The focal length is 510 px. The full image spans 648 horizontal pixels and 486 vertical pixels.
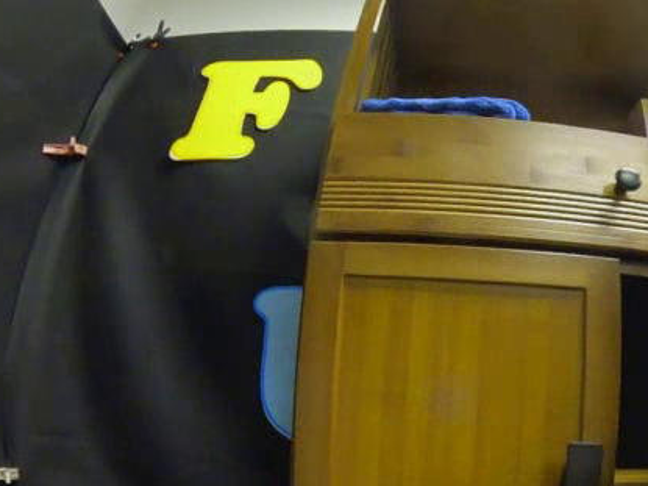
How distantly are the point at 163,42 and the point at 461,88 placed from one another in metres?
0.810

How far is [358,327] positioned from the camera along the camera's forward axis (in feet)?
1.393

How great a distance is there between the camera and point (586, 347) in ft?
1.231

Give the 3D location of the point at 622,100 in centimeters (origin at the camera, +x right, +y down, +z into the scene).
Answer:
(56.9, -37.4, 86.8)

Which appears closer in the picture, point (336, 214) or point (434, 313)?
point (434, 313)

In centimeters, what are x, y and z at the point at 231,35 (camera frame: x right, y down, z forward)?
(-27.3, -63.8, 122.8)

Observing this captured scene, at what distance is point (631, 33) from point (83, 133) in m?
1.149

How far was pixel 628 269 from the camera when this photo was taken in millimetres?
403

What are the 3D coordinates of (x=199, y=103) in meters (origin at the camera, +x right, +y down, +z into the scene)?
(-0.302, -0.378, 1.119)

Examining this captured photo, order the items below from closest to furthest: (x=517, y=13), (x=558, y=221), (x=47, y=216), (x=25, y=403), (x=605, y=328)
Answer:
(x=605, y=328) → (x=558, y=221) → (x=517, y=13) → (x=25, y=403) → (x=47, y=216)

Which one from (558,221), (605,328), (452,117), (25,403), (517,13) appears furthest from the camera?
(25,403)

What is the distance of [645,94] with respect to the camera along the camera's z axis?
0.841 meters

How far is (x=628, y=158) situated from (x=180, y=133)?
91.7 cm

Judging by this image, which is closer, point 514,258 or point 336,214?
point 514,258

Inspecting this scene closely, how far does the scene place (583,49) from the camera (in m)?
0.785

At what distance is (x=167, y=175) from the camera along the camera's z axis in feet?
3.446

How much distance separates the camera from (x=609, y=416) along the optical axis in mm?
347

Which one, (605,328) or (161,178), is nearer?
(605,328)

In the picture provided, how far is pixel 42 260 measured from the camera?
3.128 ft

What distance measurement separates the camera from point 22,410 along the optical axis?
831 millimetres

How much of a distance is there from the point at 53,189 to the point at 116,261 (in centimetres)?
26.4

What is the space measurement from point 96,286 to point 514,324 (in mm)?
848

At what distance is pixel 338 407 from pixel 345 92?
38.5 cm
